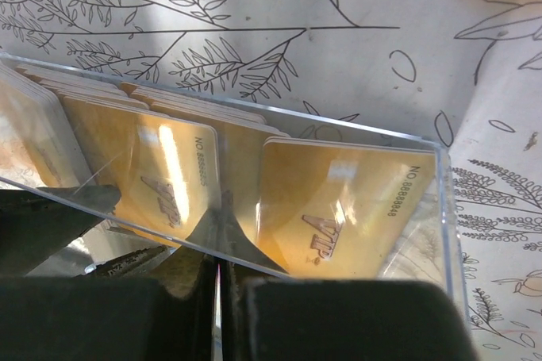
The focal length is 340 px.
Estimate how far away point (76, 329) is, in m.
0.03
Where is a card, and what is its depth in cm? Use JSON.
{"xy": [342, 190], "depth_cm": 12.1}
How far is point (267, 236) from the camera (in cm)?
14.2
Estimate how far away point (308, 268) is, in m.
0.15
